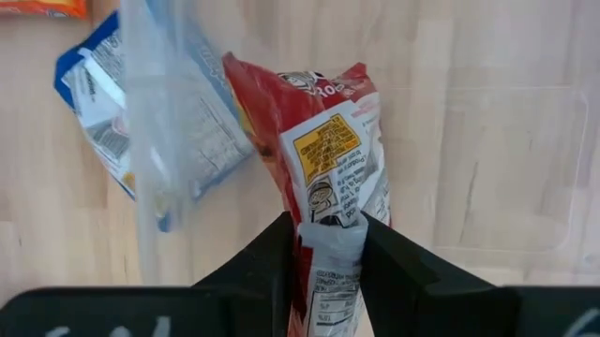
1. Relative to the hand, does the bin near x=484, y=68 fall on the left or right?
Right!
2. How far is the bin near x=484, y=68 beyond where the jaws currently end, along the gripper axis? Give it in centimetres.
The bin near x=484, y=68 is 11.1 cm ahead.
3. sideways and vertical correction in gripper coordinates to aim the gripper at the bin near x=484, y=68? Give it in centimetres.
It's 11.1 cm right and 4.9 cm up in the gripper's frame.
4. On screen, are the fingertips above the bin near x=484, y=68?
No.
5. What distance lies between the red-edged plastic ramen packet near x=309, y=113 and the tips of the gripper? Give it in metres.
Around 0.043 m, I'd say.
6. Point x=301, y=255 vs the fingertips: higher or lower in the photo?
Point x=301, y=255 is lower in the photo.
